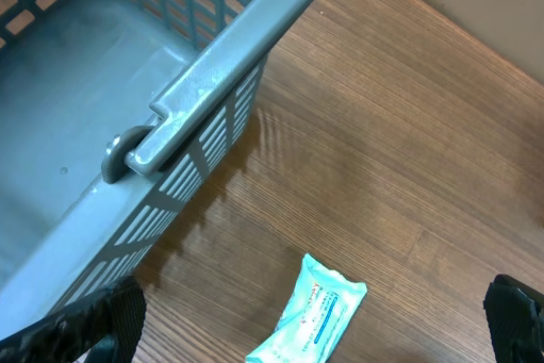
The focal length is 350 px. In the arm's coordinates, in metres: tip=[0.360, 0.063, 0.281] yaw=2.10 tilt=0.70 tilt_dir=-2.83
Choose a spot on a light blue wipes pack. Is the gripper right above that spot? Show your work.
Light blue wipes pack: pixel (327, 297)
Going straight down, the gripper lands at: (267, 262)
Error right in the picture ≈ 0.062 m
Error up in the picture ≈ -0.034 m
Picture right, in the arm's axes = (cos(yaw), sin(yaw)) = (cos(2.10), sin(2.10)) = (-0.505, 0.863)
Picture up, in the arm's axes = (-sin(yaw), cos(yaw)) = (-0.863, -0.505)
Move = error right × picture right + error up × picture up = 0.062 × (-0.505, 0.863) + (-0.034) × (-0.863, -0.505) = (-0.002, 0.071) m
Target = tip + move = (0.360, 0.063) + (-0.002, 0.071) = (0.358, 0.134) m
Distance to move = √((-0.002)² + 0.071²) = 0.071 m
Lined up (within 0.02 m)? 0.071 ≥ 0.02, so no
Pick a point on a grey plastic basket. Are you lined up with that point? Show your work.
Grey plastic basket: pixel (99, 49)
Going straight down, the gripper lands at: (267, 262)
Error right in the picture ≈ -0.187 m
Error up in the picture ≈ 0.218 m
Picture right, in the arm's axes = (cos(yaw), sin(yaw)) = (cos(2.10), sin(2.10)) = (-0.505, 0.863)
Picture up, in the arm's axes = (-sin(yaw), cos(yaw)) = (-0.863, -0.505)
Move = error right × picture right + error up × picture up = -0.187 × (-0.505, 0.863) + 0.218 × (-0.863, -0.505) = (-0.094, -0.271) m
Target = tip + move = (0.360, 0.063) + (-0.094, -0.271) = (0.266, -0.208) m
Distance to move = √((-0.094)² + (-0.271)²) = 0.287 m
Lined up (within 0.02 m)? 0.287 ≥ 0.02, so no
